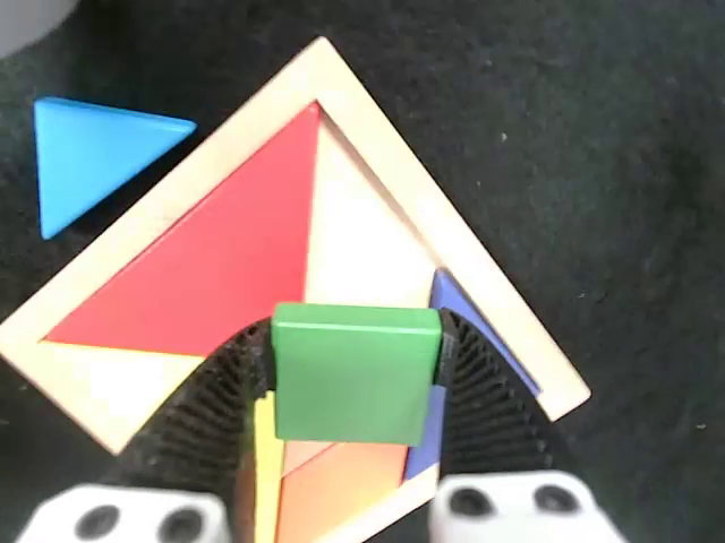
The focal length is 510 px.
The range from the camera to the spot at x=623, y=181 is 13.8 cm.
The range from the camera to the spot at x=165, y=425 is 9.2 cm.
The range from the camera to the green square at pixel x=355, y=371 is 12.3 cm.
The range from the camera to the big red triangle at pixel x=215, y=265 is 13.7 cm.
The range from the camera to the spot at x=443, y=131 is 13.3 cm.
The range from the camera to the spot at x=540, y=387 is 15.2 cm.
